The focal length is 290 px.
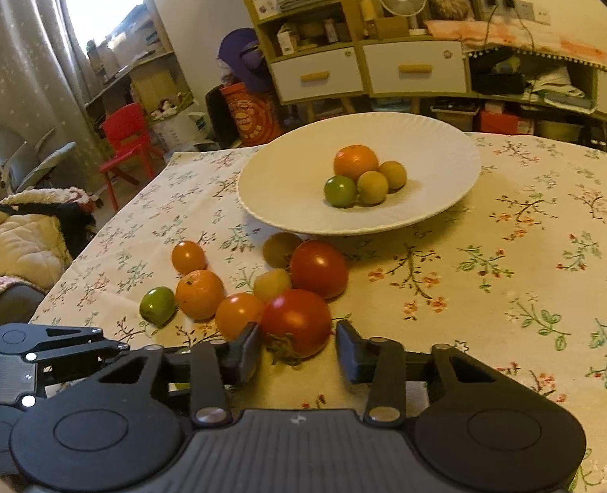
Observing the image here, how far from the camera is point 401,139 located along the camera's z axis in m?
0.274

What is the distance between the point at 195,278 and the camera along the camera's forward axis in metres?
0.196

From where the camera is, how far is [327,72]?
0.983 m

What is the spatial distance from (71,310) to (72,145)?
1859mm

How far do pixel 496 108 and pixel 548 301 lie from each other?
40.57 inches

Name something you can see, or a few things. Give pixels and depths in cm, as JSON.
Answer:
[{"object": "red tomato", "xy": [297, 320], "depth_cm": 14.5}, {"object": "red chair", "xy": [127, 150], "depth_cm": 132.0}]

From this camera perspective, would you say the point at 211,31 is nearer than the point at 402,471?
No

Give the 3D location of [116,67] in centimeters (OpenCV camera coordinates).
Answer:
(-147.3, -145.8, 167.6)

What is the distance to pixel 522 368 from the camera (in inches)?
4.31

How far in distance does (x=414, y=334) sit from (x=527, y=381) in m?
0.070

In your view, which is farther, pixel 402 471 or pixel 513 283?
pixel 513 283

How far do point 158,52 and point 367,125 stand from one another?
1.763 metres

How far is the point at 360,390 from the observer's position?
5.23 inches

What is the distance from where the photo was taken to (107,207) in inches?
58.86

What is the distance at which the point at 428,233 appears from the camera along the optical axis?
7.91 inches

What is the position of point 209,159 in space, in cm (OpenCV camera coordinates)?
(-15.4, -14.4, 45.4)

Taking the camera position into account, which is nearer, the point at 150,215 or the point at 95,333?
the point at 95,333

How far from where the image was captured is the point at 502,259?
0.164 meters
